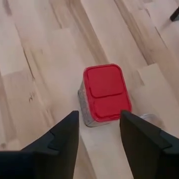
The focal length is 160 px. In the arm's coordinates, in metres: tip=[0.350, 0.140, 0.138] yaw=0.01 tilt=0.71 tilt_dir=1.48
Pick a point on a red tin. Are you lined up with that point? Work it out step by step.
Red tin: at (105, 93)
Going straight down, the gripper lands at: (83, 134)
Error right in the picture ≈ 0.017 m
Error up in the picture ≈ 0.039 m
Picture right, in the arm's axes = (cos(yaw), sin(yaw)) = (cos(0.01), sin(0.01)) = (1.000, 0.010)
Picture up, in the arm's axes = (-sin(yaw), cos(yaw)) = (-0.010, 1.000)
Move = error right * picture right + error up * picture up = 0.017 * (1.000, 0.010) + 0.039 * (-0.010, 1.000) = (0.017, 0.039) m
Goal = tip + move = (0.350, 0.140) + (0.017, 0.039) = (0.367, 0.179) m
Length of the move = sqrt(0.017^2 + 0.039^2) = 0.043 m
Lined up (within 0.02 m)? 0.043 >= 0.02, so no
